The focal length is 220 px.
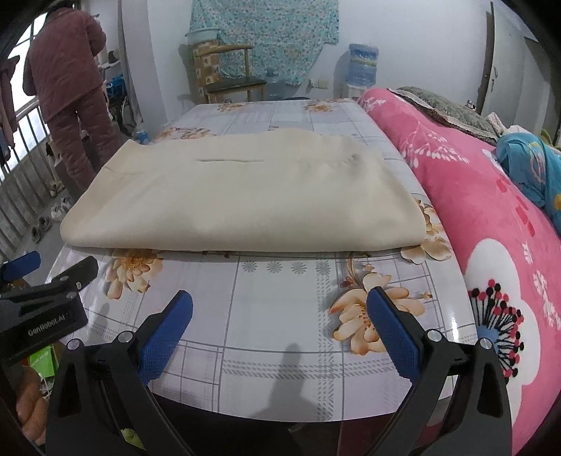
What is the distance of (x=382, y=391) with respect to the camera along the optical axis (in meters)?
0.12

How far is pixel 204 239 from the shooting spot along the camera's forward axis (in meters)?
0.20

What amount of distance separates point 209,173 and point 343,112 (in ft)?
1.47

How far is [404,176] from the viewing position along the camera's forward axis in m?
0.30

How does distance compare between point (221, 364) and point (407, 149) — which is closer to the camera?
point (221, 364)

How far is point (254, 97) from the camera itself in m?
1.56

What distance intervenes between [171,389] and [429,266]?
0.910 feet

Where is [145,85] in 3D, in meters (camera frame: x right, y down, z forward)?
(-1.069, -1.179, 1.185)

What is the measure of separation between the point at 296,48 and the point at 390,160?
179.2 cm

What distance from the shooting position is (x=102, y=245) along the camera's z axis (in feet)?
0.72

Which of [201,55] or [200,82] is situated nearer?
[201,55]

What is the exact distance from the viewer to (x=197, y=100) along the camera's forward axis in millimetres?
1676

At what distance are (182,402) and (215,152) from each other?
328mm

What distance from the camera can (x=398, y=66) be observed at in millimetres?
1261

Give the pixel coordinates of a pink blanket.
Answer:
(491, 210)

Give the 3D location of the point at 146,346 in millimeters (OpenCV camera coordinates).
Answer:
(-51, 44, 63)

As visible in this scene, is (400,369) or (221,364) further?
(221,364)

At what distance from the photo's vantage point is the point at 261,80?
4.008 feet
